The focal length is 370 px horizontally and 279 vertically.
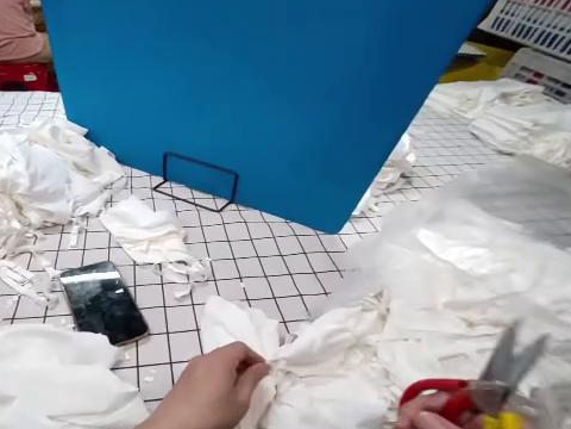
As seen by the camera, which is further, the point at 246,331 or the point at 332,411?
the point at 246,331

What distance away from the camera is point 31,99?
2.929 feet

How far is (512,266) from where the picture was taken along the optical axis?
0.508 m

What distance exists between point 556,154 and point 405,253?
2.467 ft

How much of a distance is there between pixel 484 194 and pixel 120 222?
0.684 meters

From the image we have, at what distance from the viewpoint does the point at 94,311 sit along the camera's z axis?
0.427m

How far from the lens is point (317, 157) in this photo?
1.854ft

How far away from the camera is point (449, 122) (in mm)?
1185

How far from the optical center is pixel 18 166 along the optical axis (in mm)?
515

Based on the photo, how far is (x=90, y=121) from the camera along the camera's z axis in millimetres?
665

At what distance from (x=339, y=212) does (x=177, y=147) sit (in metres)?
0.314

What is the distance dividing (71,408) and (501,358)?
0.369 meters

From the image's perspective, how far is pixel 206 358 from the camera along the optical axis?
0.321 meters

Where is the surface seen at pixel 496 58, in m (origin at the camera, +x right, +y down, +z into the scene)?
(0.825, -0.840, 1.802)

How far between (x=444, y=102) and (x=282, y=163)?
2.815 ft

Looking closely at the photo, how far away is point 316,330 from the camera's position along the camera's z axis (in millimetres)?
434

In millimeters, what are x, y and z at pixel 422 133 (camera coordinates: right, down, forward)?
(338, -276, 1089)

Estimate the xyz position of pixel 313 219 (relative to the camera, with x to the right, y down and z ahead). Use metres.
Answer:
(0.040, 0.013, 0.650)

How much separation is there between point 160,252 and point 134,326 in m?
0.156
